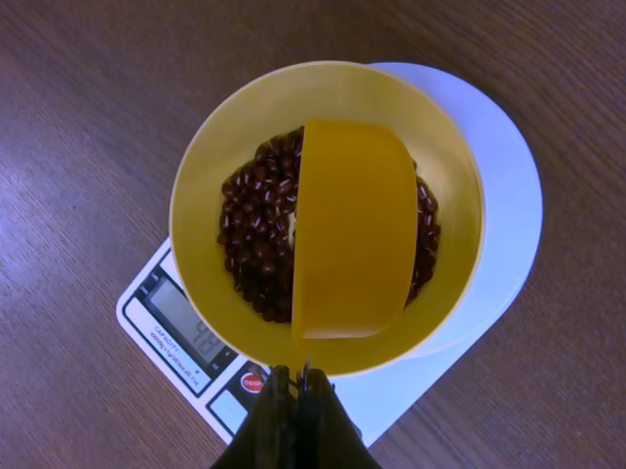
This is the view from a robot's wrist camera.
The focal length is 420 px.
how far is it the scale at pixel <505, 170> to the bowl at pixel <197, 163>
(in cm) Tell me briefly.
~13.6 centimetres
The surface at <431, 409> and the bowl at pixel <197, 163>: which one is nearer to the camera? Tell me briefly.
The bowl at pixel <197, 163> sits closer.
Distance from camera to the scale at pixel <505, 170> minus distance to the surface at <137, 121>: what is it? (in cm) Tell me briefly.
Close to -7.2 centimetres.
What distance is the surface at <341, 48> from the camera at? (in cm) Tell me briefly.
Estimated at 24.9 centimetres.
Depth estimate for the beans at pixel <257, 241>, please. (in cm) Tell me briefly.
That's 18.9 centimetres.
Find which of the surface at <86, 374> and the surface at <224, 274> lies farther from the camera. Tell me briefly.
My answer is the surface at <86, 374>.
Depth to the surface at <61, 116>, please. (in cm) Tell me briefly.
Roughly 27.5 centimetres from the viewpoint.
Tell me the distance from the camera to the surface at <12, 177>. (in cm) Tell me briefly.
Around 27.7 centimetres.
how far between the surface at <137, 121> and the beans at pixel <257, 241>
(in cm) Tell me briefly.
Looks like 13.8 centimetres.
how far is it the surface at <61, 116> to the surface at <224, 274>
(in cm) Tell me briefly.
~18.4 centimetres
